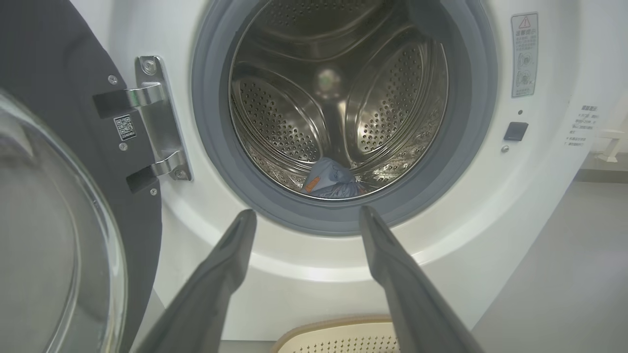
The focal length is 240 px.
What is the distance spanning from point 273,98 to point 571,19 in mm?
519

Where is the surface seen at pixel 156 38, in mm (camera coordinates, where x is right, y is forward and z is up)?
(-153, 224, 146)

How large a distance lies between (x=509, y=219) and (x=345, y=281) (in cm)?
24.5

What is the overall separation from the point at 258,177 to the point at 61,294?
0.754 feet

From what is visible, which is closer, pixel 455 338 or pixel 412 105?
pixel 455 338

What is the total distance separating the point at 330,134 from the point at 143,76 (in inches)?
17.76

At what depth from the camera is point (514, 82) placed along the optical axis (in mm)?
248

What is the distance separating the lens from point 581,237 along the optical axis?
809 mm

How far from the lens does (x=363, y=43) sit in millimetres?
530

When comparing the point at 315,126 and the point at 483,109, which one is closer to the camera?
the point at 483,109

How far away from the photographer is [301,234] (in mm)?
354

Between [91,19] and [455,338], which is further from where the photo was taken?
[91,19]

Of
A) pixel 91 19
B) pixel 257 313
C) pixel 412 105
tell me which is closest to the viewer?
pixel 91 19

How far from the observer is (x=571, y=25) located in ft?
0.683

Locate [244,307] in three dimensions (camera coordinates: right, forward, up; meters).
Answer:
(-0.122, 0.413, -0.204)

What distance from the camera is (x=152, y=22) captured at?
21.7cm

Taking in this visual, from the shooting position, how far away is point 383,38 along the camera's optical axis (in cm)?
52.7

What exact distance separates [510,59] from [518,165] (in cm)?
13.0

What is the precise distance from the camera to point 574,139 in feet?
0.856

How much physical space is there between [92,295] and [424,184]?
0.348 metres

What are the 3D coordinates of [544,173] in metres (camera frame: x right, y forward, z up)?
(0.277, 0.283, 0.019)

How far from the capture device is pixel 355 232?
350mm

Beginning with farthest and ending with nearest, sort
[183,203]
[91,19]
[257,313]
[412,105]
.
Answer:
[412,105] > [257,313] > [183,203] > [91,19]
